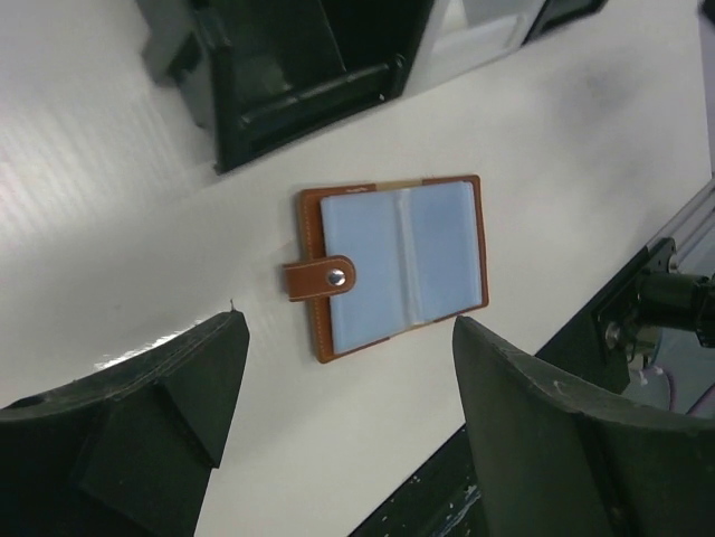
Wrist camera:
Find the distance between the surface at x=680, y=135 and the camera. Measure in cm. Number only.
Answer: 54.6
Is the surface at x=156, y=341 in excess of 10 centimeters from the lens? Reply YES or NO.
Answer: YES
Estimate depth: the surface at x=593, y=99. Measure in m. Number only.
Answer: 0.425
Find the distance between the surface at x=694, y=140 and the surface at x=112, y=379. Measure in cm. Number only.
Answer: 71.4
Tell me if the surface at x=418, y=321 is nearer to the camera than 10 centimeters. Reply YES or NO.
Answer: NO
